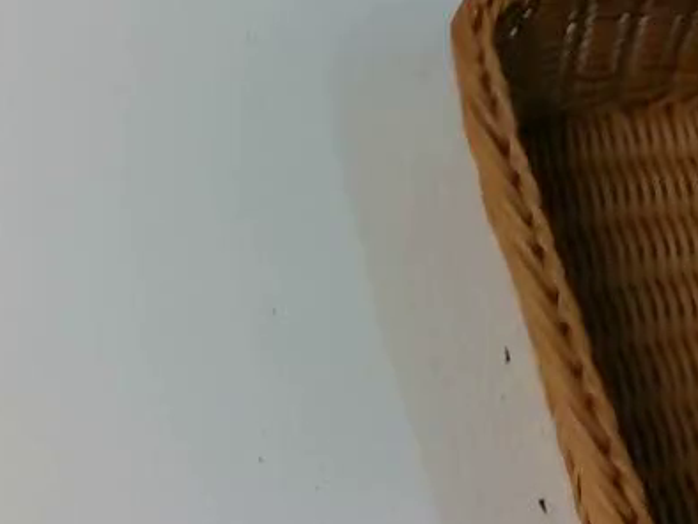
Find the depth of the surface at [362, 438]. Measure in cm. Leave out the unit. 35.7
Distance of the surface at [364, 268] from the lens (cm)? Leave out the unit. 38.3
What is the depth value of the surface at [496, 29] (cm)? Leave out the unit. 37.1
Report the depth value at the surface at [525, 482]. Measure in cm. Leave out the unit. 36.3
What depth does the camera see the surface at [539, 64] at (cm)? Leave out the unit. 39.2
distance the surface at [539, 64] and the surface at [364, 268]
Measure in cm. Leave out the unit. 9.5
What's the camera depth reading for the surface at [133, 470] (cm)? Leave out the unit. 33.7
